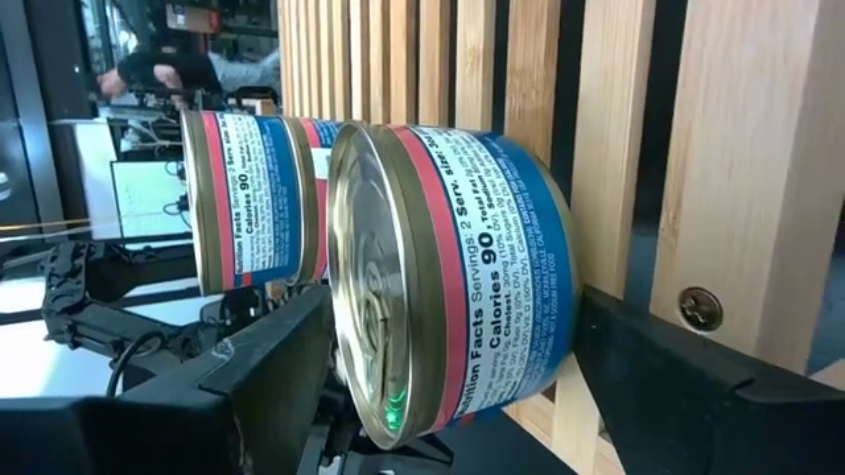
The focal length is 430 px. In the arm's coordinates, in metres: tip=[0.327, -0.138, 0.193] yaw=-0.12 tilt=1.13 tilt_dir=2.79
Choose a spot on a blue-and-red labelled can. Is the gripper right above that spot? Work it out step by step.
Blue-and-red labelled can: pixel (449, 269)
Spot straight below the gripper: (462, 308)
Error right in the picture: about 0.014 m (measured in the arm's xy plane; from this camera angle, the point appears left of the landing spot)
Error up in the picture: about 0.015 m
Picture right, in the arm's axes = (cos(yaw), sin(yaw)) = (cos(-0.12), sin(-0.12)) = (0.993, -0.120)
Picture up, in the arm's axes = (-sin(yaw), cos(yaw)) = (0.120, 0.993)
Move = error right * picture right + error up * picture up = 0.014 * (0.993, -0.120) + 0.015 * (0.120, 0.993) = (0.016, 0.013) m
New position = tip + move = (0.327, -0.138) + (0.016, 0.013) = (0.343, -0.125) m
Length of the move = sqrt(0.016^2 + 0.013^2) = 0.021 m
Lined up (within 0.02 m)? 0.021 >= 0.02, so no
